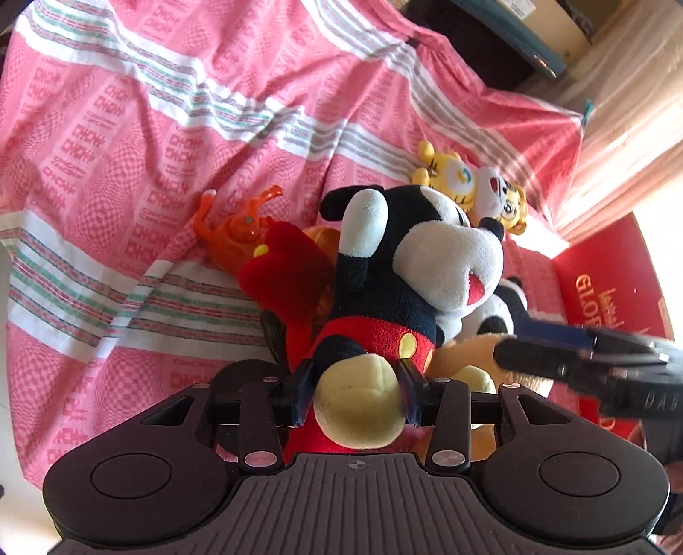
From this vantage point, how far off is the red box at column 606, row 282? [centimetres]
51.0
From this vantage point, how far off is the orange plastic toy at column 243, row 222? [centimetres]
24.4
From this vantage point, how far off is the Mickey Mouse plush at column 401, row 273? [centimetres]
17.8
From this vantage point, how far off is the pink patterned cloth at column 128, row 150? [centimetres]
21.5
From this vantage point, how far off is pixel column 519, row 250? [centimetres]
55.9
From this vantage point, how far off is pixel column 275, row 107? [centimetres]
34.6
